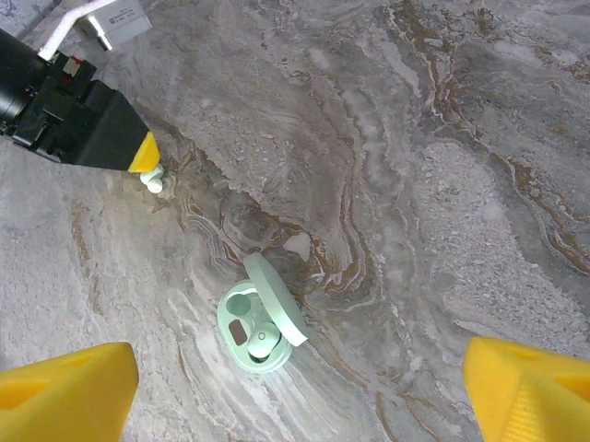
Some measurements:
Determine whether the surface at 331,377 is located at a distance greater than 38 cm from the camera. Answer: No
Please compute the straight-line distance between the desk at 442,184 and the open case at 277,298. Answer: ~13.9 cm
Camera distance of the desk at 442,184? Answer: ~24.4 cm
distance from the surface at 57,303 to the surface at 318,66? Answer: ~30.0 cm
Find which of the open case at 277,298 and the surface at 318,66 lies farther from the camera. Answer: The surface at 318,66
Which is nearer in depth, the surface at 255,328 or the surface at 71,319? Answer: The surface at 255,328
